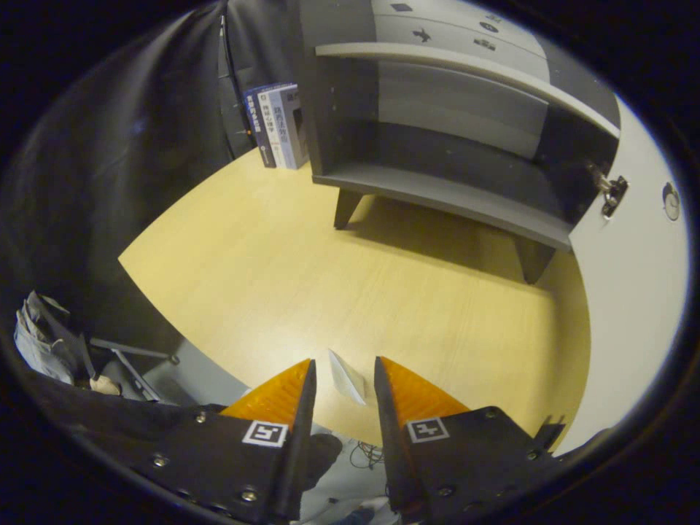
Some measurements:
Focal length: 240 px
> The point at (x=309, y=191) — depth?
42.1 cm
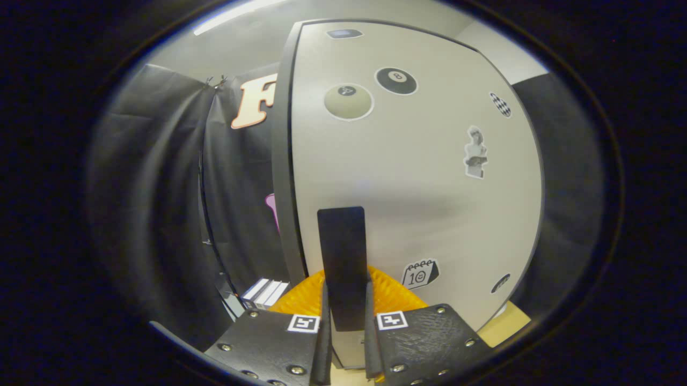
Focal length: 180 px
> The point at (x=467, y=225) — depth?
16.8 cm
